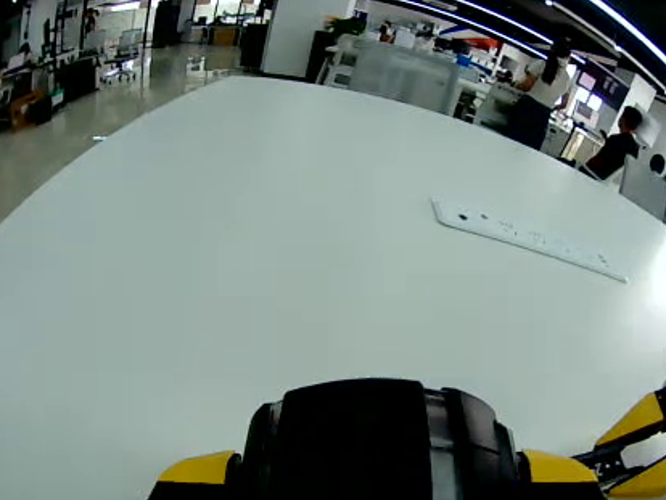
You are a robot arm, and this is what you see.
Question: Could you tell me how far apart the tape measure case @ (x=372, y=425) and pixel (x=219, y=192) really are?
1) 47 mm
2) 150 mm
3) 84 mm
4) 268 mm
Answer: 4

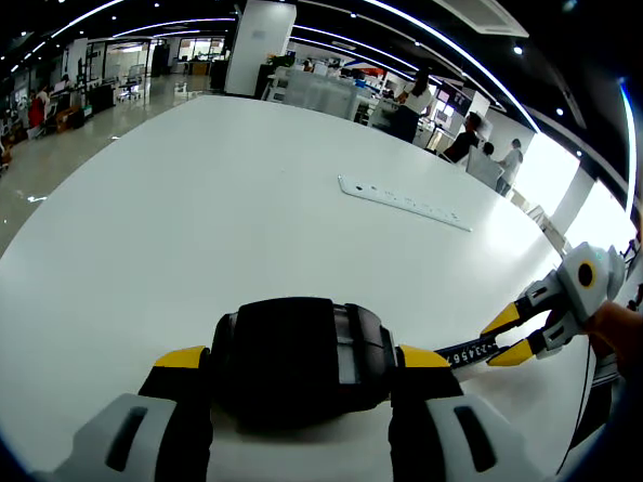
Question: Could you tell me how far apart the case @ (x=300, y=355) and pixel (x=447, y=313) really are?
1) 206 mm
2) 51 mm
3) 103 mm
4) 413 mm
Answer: 1

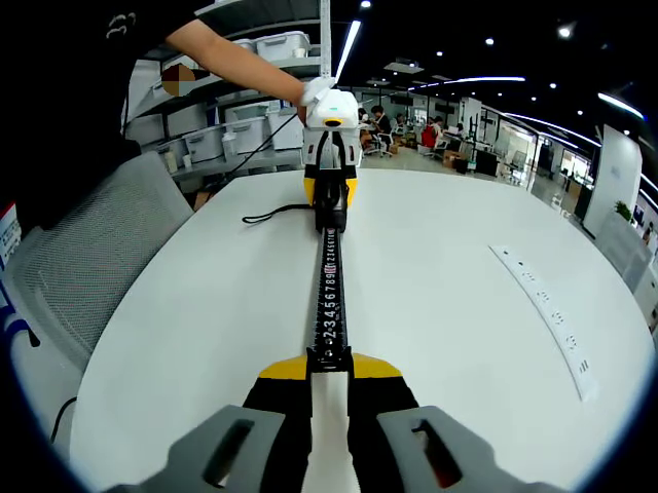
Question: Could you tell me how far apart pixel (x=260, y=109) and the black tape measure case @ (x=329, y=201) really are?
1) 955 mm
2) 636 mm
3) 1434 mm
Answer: 3

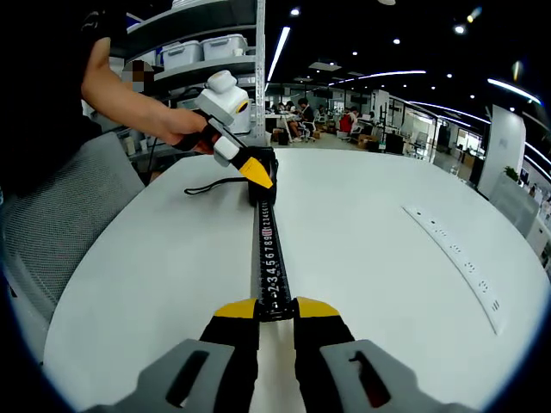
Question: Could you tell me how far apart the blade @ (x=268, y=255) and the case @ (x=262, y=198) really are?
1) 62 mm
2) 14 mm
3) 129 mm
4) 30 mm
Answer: 3

